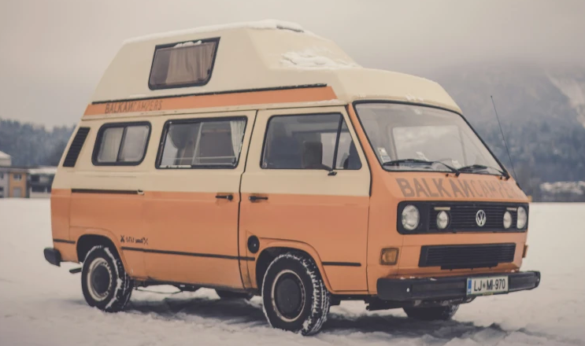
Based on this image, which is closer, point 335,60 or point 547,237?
point 335,60

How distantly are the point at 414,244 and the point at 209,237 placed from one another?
2.49 m

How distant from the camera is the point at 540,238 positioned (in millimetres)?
24559

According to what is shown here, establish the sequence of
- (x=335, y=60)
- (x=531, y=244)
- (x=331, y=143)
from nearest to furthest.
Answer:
(x=331, y=143) → (x=335, y=60) → (x=531, y=244)

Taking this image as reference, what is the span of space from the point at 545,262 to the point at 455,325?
8208mm

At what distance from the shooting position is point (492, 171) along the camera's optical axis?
835cm

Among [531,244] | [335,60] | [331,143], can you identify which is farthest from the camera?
[531,244]

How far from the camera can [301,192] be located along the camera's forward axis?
7957mm

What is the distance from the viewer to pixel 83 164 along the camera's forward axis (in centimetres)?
1062

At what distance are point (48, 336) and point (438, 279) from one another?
12.8ft

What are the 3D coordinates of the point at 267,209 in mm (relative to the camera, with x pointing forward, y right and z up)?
(8249, -256, -372)

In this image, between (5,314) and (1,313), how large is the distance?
0.44 feet

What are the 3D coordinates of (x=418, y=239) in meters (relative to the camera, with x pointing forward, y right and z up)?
(7.38, 1.15, -0.61)

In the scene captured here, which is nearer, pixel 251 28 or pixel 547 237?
pixel 251 28

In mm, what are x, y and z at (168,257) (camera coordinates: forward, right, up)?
(9326, -1425, -970)

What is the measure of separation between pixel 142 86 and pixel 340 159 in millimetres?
3455

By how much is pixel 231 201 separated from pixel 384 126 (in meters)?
1.85

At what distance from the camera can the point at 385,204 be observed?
7.30m

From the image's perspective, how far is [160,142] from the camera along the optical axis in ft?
31.7

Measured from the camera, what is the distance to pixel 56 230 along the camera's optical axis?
10.8m

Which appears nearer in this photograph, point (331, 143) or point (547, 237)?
point (331, 143)

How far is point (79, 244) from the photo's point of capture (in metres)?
10.5

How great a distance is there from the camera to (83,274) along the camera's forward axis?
10378 mm
